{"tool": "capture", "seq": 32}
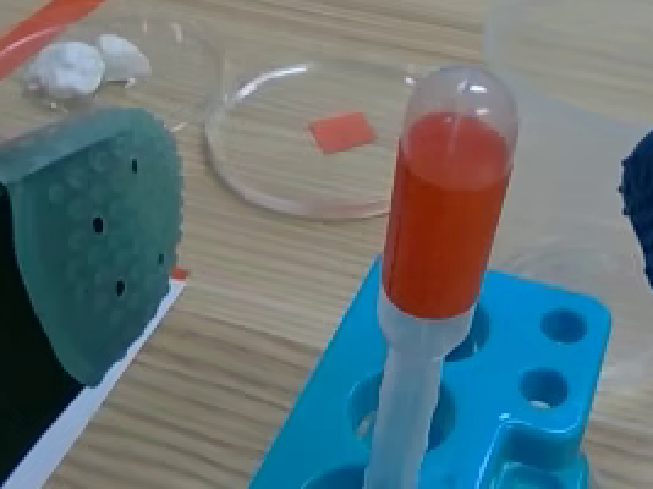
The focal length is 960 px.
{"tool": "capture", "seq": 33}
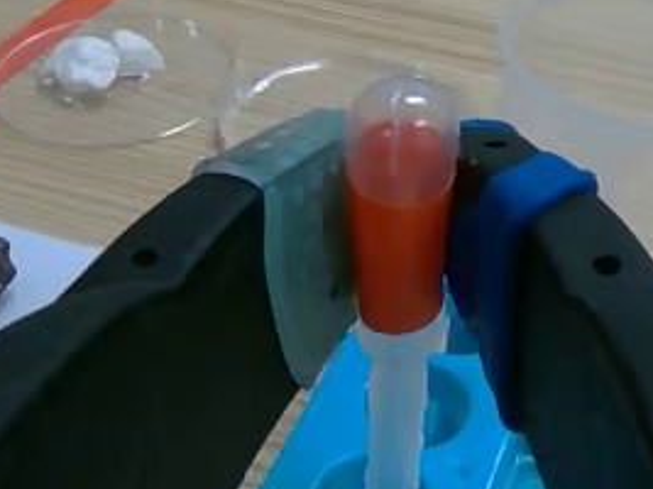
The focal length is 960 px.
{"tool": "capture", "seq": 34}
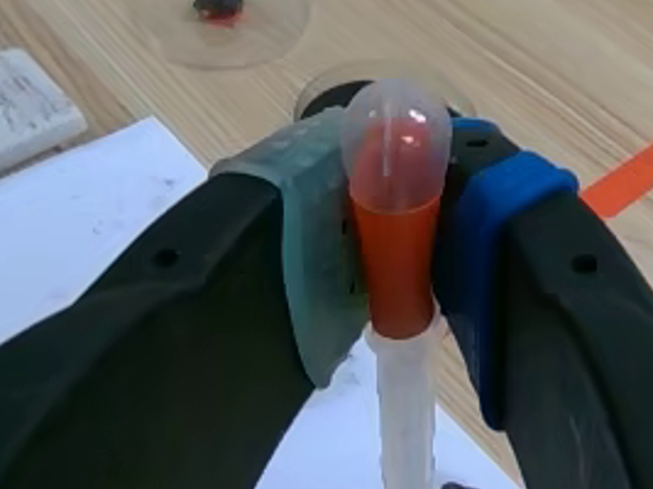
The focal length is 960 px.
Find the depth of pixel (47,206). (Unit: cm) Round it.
Around 43 cm.
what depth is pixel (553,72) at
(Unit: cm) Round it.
Maybe 50 cm.
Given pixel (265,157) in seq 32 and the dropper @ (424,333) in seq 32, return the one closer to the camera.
The closer one is the dropper @ (424,333) in seq 32.
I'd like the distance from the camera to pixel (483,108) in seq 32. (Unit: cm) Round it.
Close to 9 cm.
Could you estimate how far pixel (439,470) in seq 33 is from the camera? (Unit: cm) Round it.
It's about 16 cm away.
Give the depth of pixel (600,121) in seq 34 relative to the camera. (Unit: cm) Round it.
Roughly 48 cm.
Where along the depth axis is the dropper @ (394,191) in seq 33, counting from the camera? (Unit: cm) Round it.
The depth is 11 cm.
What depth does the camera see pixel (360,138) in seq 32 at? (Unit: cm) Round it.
Estimated at 35 cm.
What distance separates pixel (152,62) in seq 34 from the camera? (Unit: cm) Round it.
50 cm.
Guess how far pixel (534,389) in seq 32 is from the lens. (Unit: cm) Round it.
Estimated at 18 cm.
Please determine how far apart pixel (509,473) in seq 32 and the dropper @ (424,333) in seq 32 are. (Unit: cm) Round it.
Roughly 13 cm.
